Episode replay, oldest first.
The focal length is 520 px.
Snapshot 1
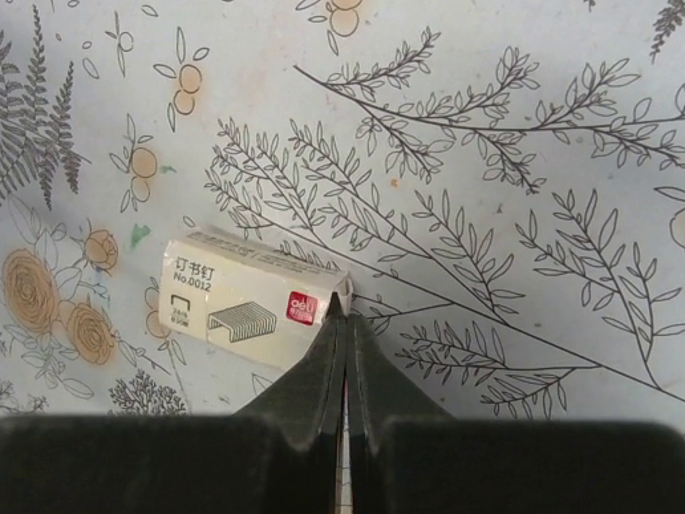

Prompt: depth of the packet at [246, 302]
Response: Around 15.3 centimetres.

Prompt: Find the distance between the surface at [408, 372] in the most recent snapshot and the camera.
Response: Estimated at 15.5 centimetres.

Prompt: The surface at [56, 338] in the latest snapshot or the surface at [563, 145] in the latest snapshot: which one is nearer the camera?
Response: Closer: the surface at [563, 145] in the latest snapshot

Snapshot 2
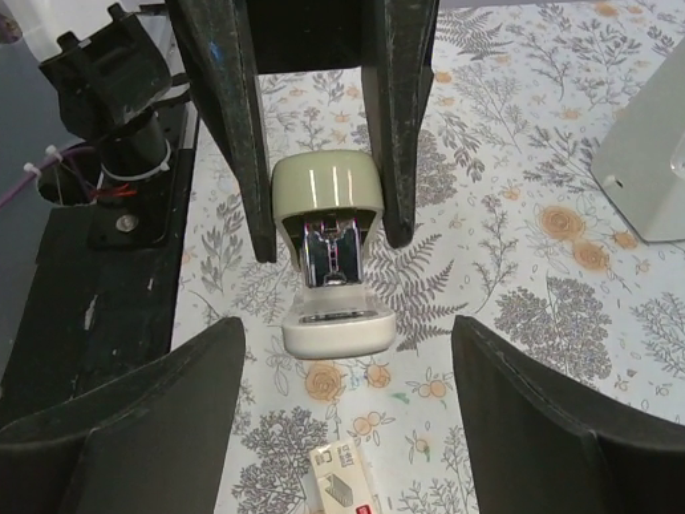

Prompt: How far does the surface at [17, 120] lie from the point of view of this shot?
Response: The surface at [17, 120] sits about 57.2 centimetres away.

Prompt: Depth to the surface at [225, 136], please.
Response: 15.8 centimetres, roughly.

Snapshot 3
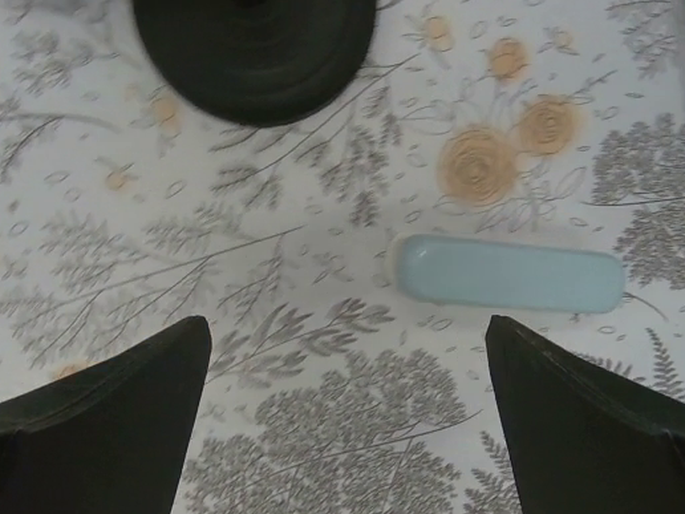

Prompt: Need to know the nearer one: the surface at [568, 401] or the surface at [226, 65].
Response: It looks like the surface at [568, 401] is nearer.

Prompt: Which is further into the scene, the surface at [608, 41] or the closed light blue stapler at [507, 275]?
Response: Farther: the surface at [608, 41]

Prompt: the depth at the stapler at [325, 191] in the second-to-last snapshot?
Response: The depth is 12.3 centimetres.

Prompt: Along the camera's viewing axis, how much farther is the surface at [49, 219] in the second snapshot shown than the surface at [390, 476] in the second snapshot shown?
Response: By about 14.3 centimetres.

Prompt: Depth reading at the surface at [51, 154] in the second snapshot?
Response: 53.1 centimetres or so.

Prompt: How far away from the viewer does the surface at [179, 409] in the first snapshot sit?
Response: 20.4 centimetres from the camera.

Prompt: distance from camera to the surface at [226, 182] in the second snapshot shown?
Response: Estimated at 50.1 centimetres.

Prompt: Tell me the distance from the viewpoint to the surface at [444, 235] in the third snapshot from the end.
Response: The camera is 14.2 centimetres from the surface at [444, 235] in the third snapshot from the end.

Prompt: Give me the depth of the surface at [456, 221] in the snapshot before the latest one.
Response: Approximately 46.4 centimetres.

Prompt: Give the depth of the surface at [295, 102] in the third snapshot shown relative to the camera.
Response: About 24.4 centimetres from the camera.

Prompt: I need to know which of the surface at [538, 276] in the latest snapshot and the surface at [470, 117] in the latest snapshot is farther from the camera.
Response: the surface at [470, 117] in the latest snapshot

